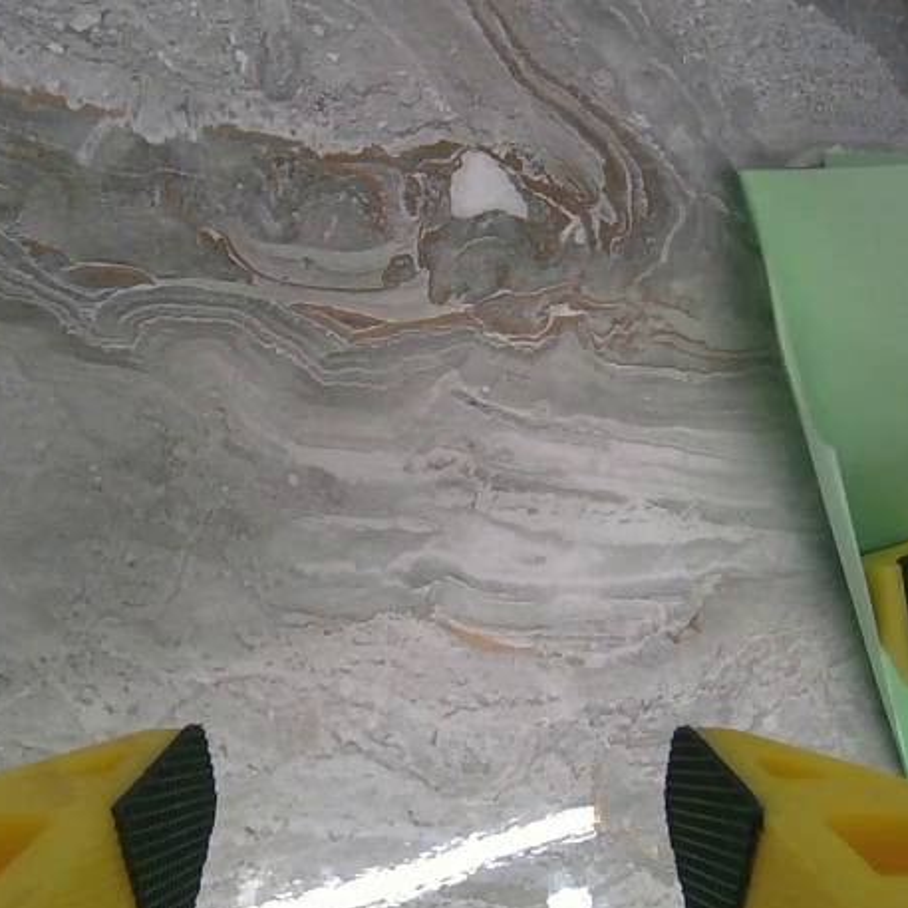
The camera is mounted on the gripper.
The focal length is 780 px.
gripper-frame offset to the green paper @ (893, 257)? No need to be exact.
right: 14 cm / up: 3 cm / forward: 18 cm

